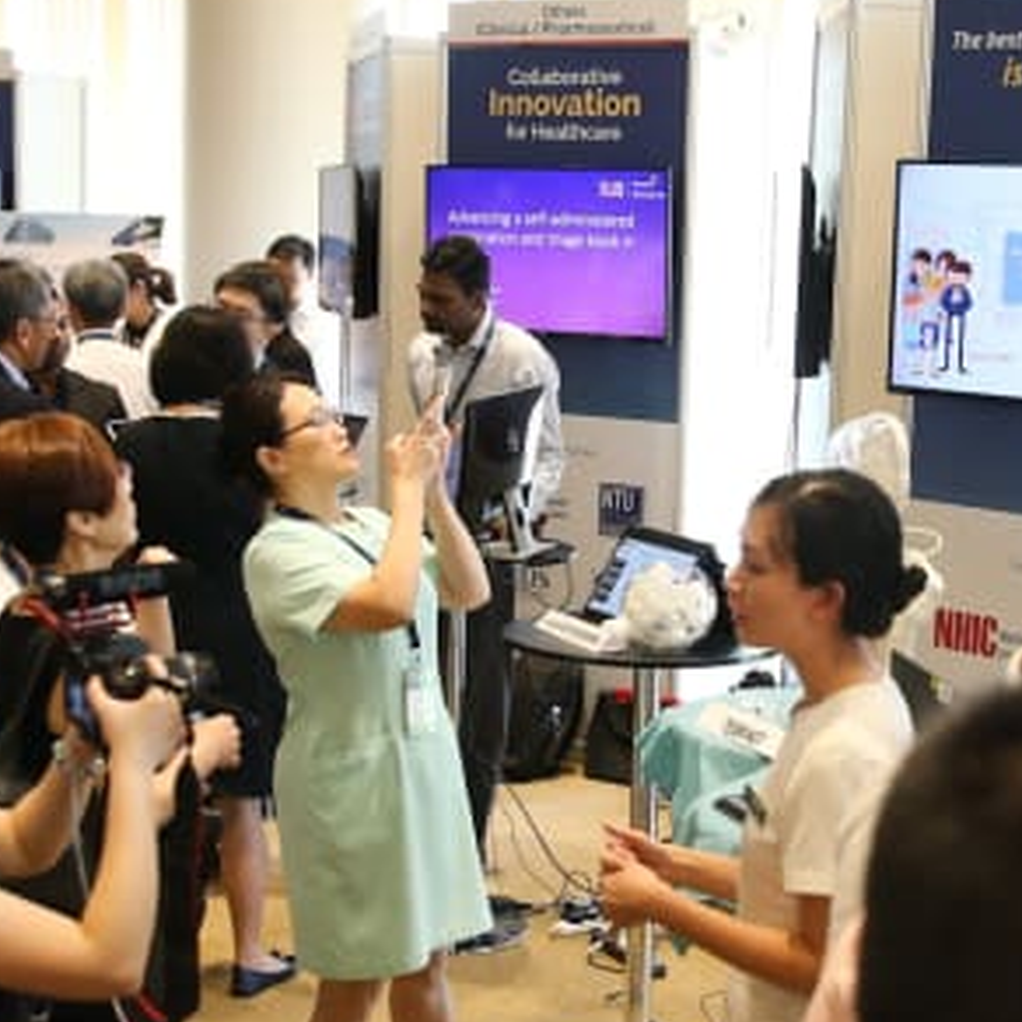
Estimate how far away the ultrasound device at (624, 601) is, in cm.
429.3
